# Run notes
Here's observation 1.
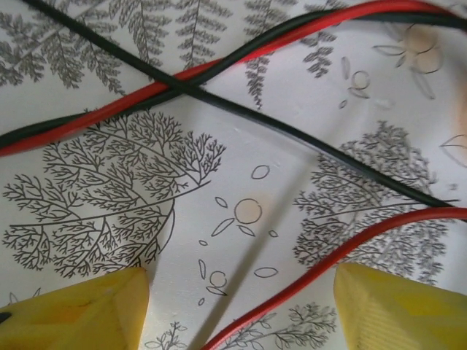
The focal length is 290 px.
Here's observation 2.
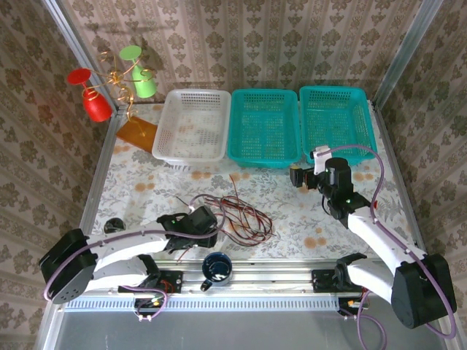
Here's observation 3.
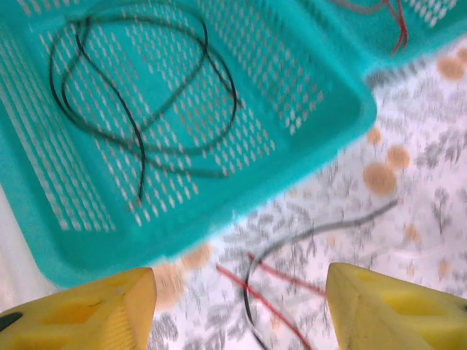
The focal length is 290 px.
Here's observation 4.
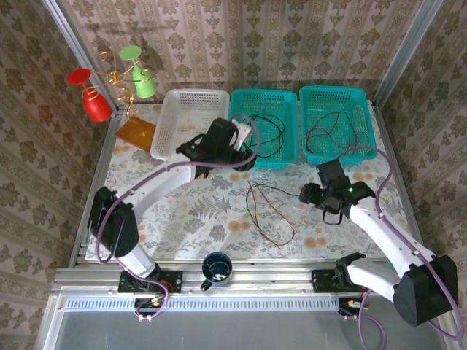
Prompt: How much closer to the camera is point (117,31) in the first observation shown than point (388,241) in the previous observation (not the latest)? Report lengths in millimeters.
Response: 213 millimeters

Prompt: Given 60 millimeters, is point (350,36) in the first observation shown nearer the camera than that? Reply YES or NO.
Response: NO

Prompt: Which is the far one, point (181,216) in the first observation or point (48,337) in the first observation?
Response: Point (181,216) in the first observation

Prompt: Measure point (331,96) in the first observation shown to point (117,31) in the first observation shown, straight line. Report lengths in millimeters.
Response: 71 millimeters

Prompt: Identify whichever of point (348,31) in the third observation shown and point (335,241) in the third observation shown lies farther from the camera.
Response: Point (335,241) in the third observation shown

